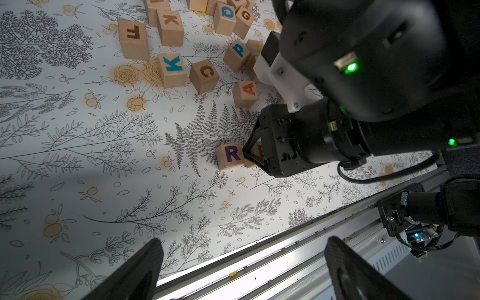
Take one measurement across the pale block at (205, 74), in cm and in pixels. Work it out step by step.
Actual size ~ 3.9 cm
Opposite edges: (192, 82), (215, 69)
Apparent size = sqrt((215 - 192)**2 + (82 - 69)**2) = 26 px
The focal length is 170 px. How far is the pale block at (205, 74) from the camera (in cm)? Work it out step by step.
Distance from the camera = focal length * actual size / apparent size = 170 * 3.9 / 26 = 25.5 cm
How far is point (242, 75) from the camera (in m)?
0.30
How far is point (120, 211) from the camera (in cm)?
18.9
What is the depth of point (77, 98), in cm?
19.6
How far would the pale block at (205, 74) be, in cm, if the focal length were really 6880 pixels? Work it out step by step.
Distance from the camera = focal length * actual size / apparent size = 6880 * 3.9 / 26 = 1032.0 cm
